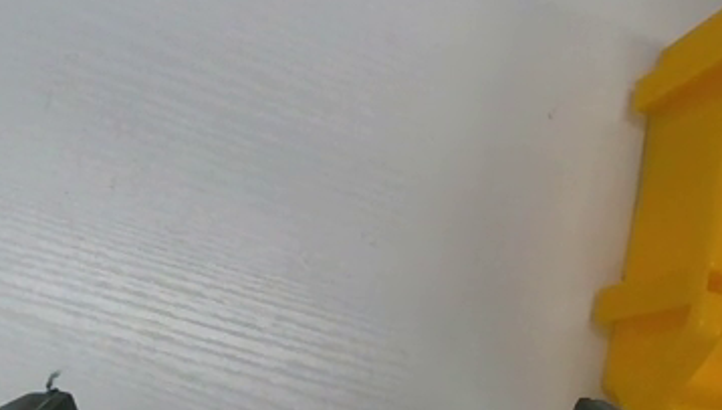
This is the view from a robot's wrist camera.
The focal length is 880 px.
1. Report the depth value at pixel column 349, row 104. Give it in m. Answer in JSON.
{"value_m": 0.343}
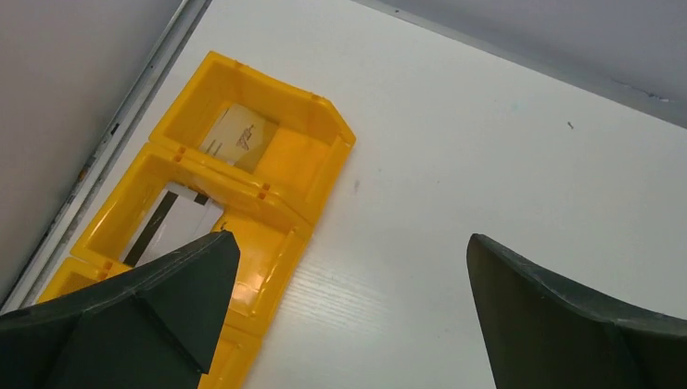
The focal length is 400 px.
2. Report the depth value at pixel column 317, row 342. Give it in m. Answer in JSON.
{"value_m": 0.422}
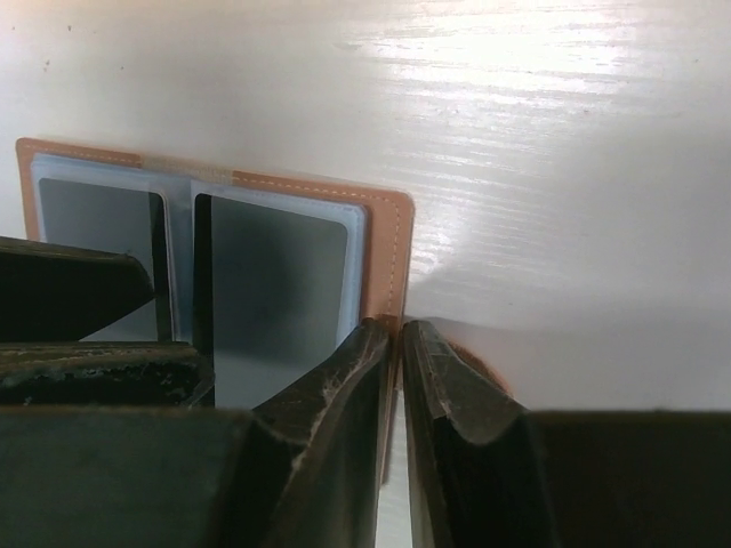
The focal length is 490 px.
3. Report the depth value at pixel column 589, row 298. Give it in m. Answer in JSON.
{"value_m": 0.128}
